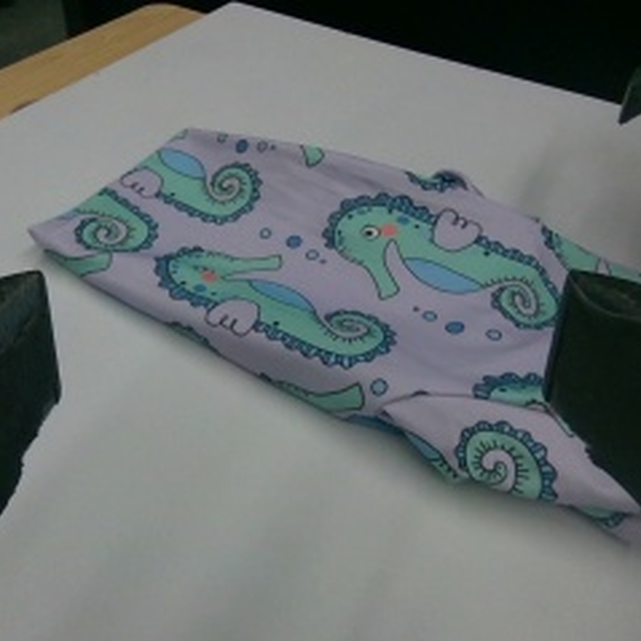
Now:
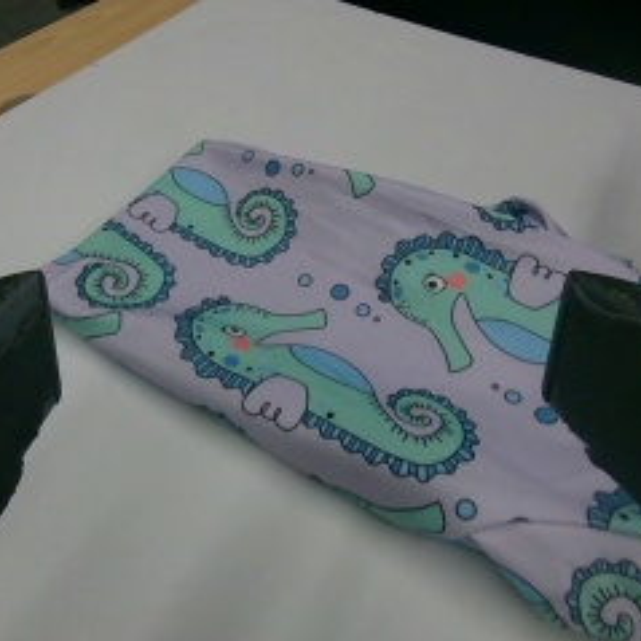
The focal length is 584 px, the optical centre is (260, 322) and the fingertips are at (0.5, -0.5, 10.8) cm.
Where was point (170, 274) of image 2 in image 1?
[153, 229]
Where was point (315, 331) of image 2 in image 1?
[271, 271]
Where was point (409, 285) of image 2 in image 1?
[349, 234]
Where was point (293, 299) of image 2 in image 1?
[255, 247]
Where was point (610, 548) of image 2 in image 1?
[490, 412]
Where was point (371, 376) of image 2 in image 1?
[314, 301]
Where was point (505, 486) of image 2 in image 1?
[412, 371]
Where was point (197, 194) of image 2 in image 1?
[179, 170]
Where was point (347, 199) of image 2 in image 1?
[301, 169]
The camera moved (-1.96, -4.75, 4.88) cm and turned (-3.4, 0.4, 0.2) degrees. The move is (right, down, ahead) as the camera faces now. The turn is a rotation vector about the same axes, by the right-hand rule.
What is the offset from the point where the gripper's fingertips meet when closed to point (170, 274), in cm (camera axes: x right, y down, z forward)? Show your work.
Same point in image 1: (153, 229)
Lens distortion: small
Without the rotation = (153, 229) rotated by (3.4, -0.4, -0.2) degrees = (147, 193)
Shift in y = 193 - 274 = -81 px
Pixels from centre = 193 - 322 = -129 px
Depth = (focal length * move down - pixels from centre * move ahead) / shift = (584 * (-4.75) - (-129) * 4.88) / (-81) = (-2774 - (-629.52)) / (-81) = -2144.48 / (-81) = 26.5 cm
Right of the camera = (x - centre x) * depth / focal length = (170 - 260) * 26.5 / 584 = -4.1 cm
Down from the camera = (y - centre y) * depth / focal length = (274 - 322) * 26.5 / 584 = -2.2 cm
From the fingertips = (right, down, depth) - fingertips = (-4.1, -2.2, 26.5) - (0.5, -0.5, 10.8) = (-4.6, -1.7, 15.7) cm
Would closing now pinch that exact spot? no
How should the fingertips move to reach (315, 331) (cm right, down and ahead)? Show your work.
Same point in image 1: (271, 271)
Lens distortion: small
Without the rotation = (271, 271) rotated by (3.4, -0.4, -0.2) degrees = (267, 236)
Shift in y = 236 - 331 = -95 px
Pixels from centre = 236 - 322 = -86 px
Depth = (focal length * move down - pixels from centre * move ahead) / shift = (584 * (-4.75) - (-86) * 4.88) / (-95) = (-2774 - (-419.68)) / (-95) = -2354.32 / (-95) = 24.8 cm
Right of the camera = (x - centre x) * depth / focal length = (315 - 260) * 24.8 / 584 = 2.3 cm
Down from the camera = (y - centre y) * depth / focal length = (331 - 322) * 24.8 / 584 = 0.4 cm
From the fingertips = (right, down, depth) - fingertips = (2.3, 0.4, 24.8) - (0.5, -0.5, 10.8) = (1.8, 0.9, 14.0) cm
Would closing now pinch that exact spot? no
